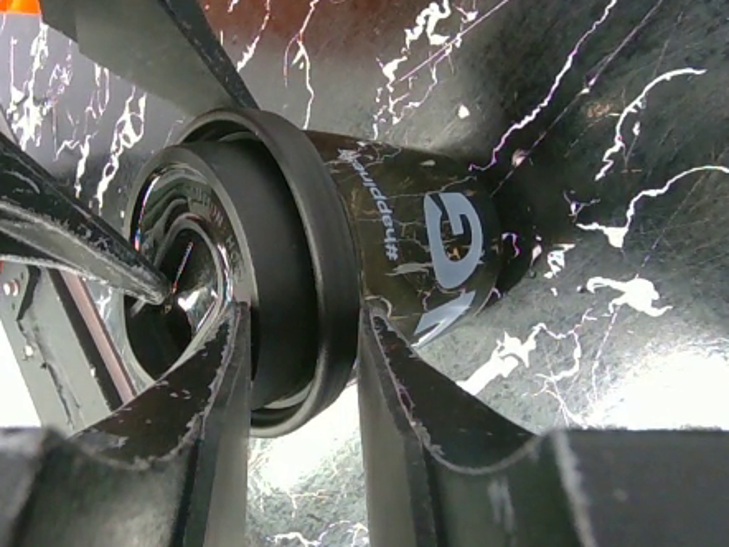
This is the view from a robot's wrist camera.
Distance (the cup seen at (434, 246), pixel (60, 224))	9.4cm
more distant of pixel (309, 378) / the cup seen at (434, 246)	The cup seen at (434, 246)
pixel (23, 205)/pixel (586, 145) farther from lens	Pixel (586, 145)
depth reading for pixel (690, 226)	18.3cm
3D distance between pixel (23, 205) and pixel (309, 378)	7.4cm
less depth (pixel (713, 188) vs pixel (60, 224))	Pixel (60, 224)
pixel (304, 198) distance from lens	13.8cm
point-to-point distance pixel (690, 226)–pixel (586, 145)	3.8cm
